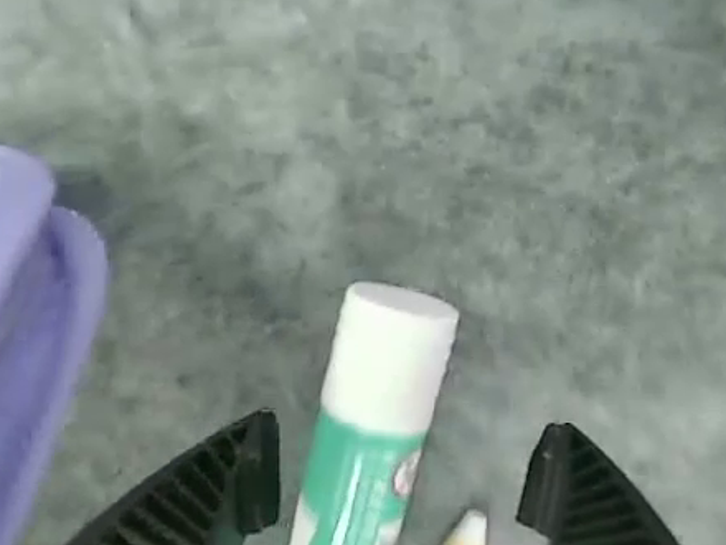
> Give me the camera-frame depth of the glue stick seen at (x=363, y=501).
About 124 millimetres.
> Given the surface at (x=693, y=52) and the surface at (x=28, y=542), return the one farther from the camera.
The surface at (x=28, y=542).
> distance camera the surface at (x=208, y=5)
About 130 millimetres.
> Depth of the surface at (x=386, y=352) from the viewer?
About 119 millimetres.
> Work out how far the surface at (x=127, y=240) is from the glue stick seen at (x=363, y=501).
About 64 millimetres.
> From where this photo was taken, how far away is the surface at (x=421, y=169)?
About 132 millimetres.
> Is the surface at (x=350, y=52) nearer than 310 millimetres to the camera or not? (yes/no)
Yes.
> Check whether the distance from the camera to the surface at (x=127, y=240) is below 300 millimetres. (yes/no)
Yes.
